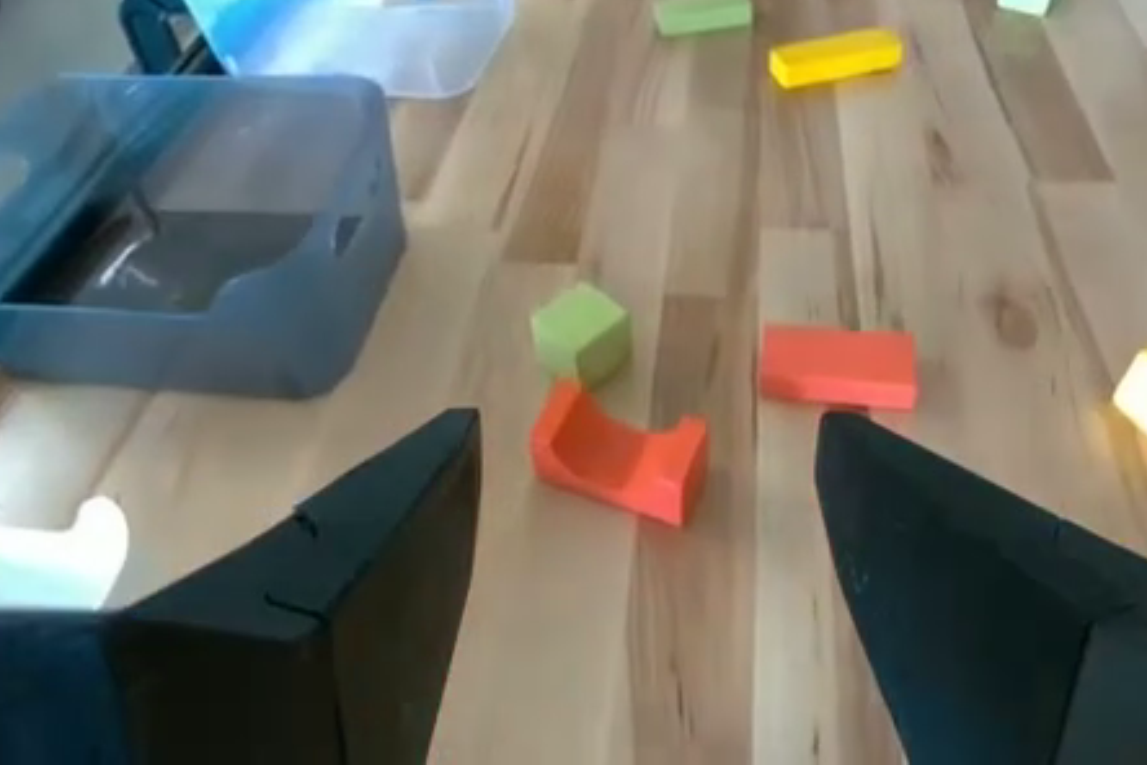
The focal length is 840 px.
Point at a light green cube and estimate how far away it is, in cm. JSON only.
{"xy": [582, 329], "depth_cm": 34.4}
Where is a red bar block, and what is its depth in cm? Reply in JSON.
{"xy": [838, 368], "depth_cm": 33.4}
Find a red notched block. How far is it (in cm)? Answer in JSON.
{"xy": [621, 453], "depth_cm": 31.8}
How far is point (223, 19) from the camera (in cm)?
53.2
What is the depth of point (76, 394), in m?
0.380
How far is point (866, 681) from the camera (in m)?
0.265
